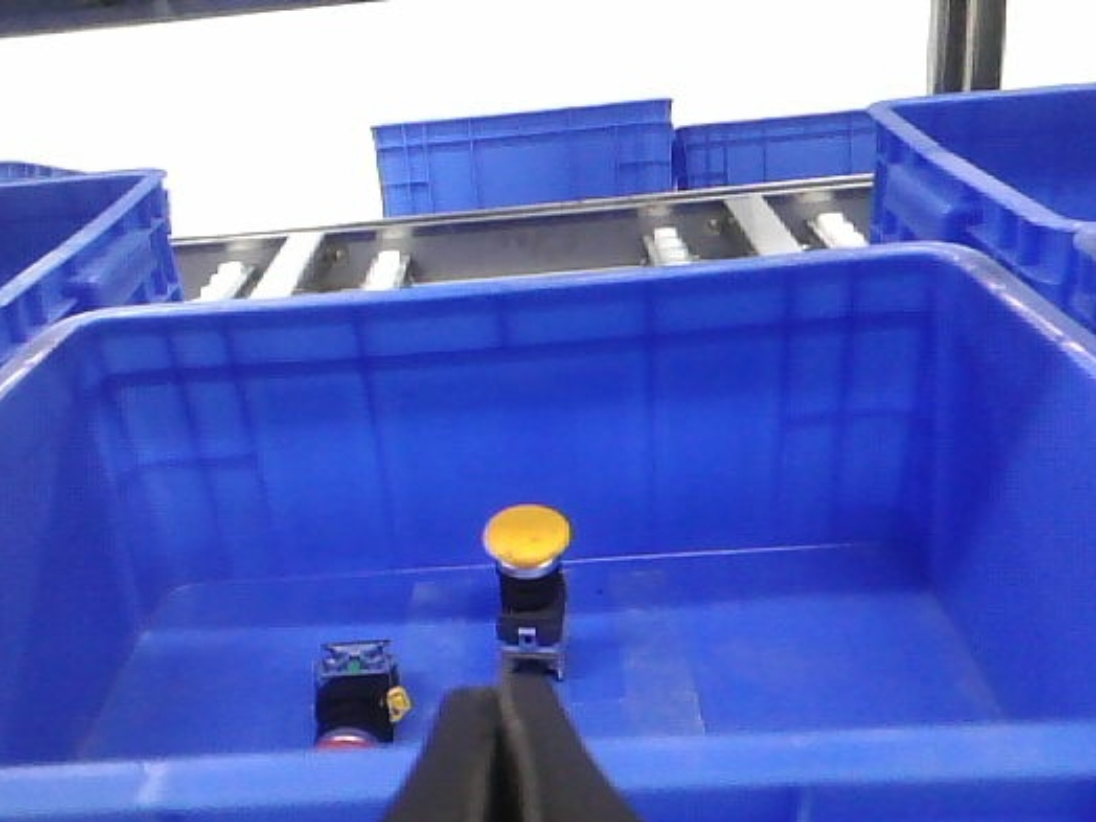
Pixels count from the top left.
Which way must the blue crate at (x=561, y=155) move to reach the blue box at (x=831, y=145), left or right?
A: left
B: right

B

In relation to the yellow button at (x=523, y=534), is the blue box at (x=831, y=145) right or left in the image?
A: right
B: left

A

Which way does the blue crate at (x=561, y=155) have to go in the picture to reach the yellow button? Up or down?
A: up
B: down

B

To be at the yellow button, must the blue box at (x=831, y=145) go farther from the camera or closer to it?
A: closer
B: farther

A

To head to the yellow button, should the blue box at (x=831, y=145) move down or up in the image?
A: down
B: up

A

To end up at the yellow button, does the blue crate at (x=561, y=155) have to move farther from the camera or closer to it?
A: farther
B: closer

B

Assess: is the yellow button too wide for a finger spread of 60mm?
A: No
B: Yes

A

